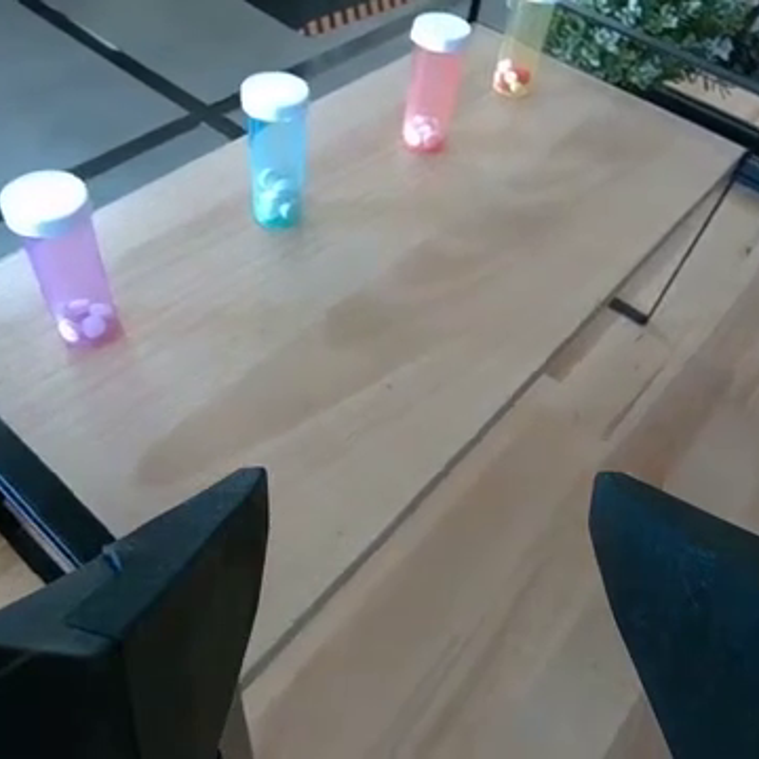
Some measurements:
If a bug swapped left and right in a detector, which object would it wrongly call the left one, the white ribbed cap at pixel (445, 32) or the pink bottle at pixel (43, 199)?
The white ribbed cap.
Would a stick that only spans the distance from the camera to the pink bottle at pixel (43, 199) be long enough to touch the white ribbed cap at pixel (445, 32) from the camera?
No.
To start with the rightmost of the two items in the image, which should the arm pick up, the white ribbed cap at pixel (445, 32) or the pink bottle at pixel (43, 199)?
The white ribbed cap.
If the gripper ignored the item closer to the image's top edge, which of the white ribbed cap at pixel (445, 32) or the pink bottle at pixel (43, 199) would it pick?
The pink bottle.
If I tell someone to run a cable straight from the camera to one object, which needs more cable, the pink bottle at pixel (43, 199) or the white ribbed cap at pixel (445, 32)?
The white ribbed cap.
